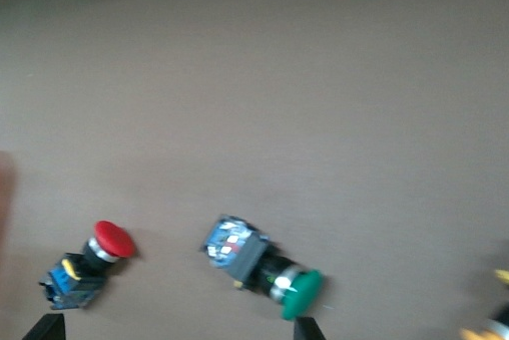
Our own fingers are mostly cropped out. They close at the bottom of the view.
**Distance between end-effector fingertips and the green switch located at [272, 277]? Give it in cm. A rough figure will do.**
roughly 10cm

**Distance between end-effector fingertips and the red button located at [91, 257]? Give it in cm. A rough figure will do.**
roughly 17cm

